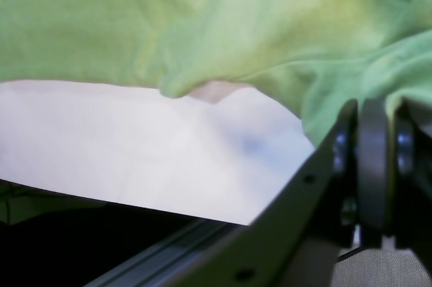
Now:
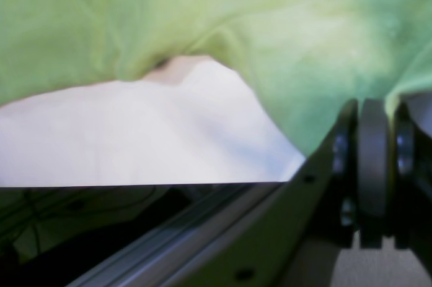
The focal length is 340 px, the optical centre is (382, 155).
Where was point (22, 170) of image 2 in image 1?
[45, 171]
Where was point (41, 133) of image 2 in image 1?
[78, 144]
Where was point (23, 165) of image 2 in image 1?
[48, 167]
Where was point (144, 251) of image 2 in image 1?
[152, 265]
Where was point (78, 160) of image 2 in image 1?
[110, 174]
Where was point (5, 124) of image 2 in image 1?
[40, 127]
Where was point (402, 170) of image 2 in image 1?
on the gripper
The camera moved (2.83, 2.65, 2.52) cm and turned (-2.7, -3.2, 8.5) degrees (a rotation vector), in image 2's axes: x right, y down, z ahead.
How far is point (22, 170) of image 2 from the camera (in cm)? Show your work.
Same point in image 1: (45, 171)
Lens distortion: too large to triangulate
Depth ≈ 25.9 cm
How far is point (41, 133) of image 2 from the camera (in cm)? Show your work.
Same point in image 1: (78, 144)
Lens distortion: too large to triangulate
Depth ≈ 23.0 cm
